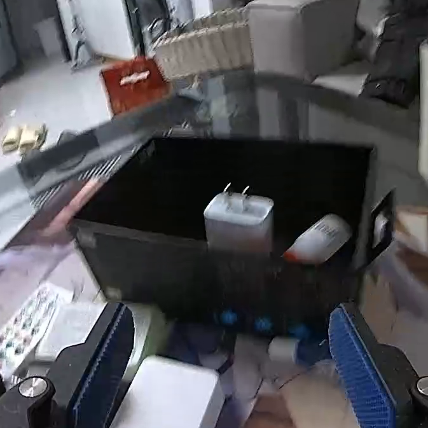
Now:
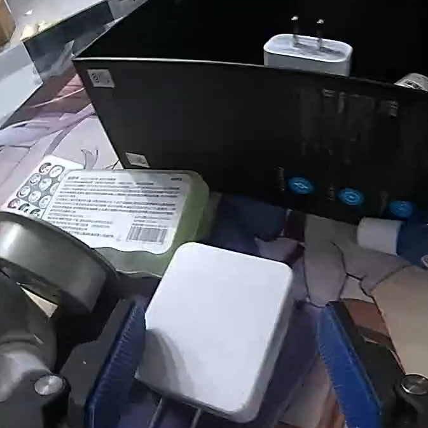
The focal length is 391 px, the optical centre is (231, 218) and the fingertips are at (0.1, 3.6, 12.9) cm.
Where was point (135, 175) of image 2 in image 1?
[112, 305]
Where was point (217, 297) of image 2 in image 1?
[168, 393]
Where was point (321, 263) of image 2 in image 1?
[244, 370]
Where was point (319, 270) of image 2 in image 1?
[243, 375]
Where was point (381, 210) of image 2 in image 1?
[285, 332]
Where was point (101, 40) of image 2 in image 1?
[86, 203]
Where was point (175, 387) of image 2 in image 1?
out of view
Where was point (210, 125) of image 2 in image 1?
[163, 276]
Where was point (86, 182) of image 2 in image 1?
[76, 312]
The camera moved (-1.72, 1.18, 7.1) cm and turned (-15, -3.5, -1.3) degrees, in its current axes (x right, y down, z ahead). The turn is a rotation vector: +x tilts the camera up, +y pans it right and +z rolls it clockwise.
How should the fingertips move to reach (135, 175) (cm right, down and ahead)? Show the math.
Same point in image 1: (112, 305)
Lens distortion: too large to triangulate
Estimated depth ~ 18.2 cm
Right of the camera ~ -4.6 cm
Down from the camera ~ -2.1 cm
From the fingertips = (right, down, depth) - fingertips = (-4.6, -2.1, 18.2) - (0.1, 3.6, 12.9) = (-4.7, -5.7, 5.3) cm
Is that point where the fingertips would close? no
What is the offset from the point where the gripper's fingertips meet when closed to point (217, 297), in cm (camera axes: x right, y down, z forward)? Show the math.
Same point in image 1: (168, 393)
Lens distortion: too large to triangulate
Estimated depth ~ 12.9 cm
Right of the camera = (x - centre x) * depth / focal length = (217 - 231) * 12.9 / 391 = -0.5 cm
Down from the camera = (y - centre y) * depth / focal length = (297 - 218) * 12.9 / 391 = 2.6 cm
From the fingertips = (right, down, depth) - fingertips = (-0.5, 2.6, 12.9) - (0.1, 3.6, 12.9) = (-0.6, -1.0, 0.0) cm
Is that point where the fingertips would close? yes
